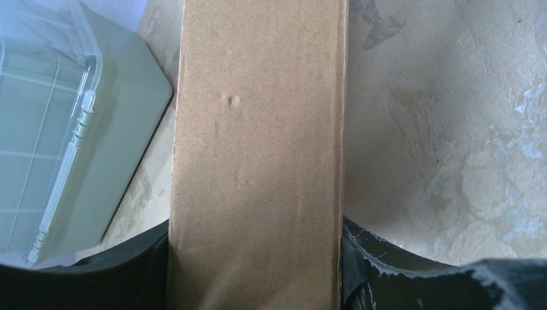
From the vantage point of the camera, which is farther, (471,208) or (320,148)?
(471,208)

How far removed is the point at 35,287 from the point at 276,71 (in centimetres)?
8.5

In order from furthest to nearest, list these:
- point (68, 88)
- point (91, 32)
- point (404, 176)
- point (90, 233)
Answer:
point (90, 233)
point (91, 32)
point (68, 88)
point (404, 176)

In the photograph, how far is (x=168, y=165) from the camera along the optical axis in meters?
0.424

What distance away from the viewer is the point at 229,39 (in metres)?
0.102

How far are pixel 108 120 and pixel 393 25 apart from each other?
361 millimetres

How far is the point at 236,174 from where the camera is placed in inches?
3.79

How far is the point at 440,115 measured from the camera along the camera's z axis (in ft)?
0.641

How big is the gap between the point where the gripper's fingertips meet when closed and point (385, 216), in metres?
0.115

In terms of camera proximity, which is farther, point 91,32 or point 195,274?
point 91,32

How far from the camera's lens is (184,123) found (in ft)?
0.326

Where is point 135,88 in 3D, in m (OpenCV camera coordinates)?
(-0.191, -0.091, 0.373)

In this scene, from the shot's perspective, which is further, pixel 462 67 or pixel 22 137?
pixel 22 137

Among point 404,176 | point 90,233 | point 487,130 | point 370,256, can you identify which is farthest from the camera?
point 90,233

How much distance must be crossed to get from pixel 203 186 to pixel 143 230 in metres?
0.431

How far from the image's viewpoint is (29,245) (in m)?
0.458

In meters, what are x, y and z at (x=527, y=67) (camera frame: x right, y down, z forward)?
(0.152, -0.054, 0.167)

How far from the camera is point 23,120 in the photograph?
1.071ft

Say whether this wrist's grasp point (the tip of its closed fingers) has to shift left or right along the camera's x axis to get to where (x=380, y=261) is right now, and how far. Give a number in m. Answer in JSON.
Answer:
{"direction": "right", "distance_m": 0.035}

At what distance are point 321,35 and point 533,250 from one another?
177 mm

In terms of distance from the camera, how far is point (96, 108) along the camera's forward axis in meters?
0.347

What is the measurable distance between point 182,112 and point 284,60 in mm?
41

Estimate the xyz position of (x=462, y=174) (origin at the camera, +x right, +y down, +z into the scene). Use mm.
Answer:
(124, 12, 185)

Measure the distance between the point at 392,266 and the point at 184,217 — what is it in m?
0.067

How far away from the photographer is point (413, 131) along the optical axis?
20.6 centimetres

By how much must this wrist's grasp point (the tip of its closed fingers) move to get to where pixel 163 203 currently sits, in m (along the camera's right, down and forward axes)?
(-0.167, 0.049, 0.279)

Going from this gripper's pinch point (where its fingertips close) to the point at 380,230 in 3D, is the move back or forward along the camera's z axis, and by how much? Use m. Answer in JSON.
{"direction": "forward", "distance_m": 0.068}
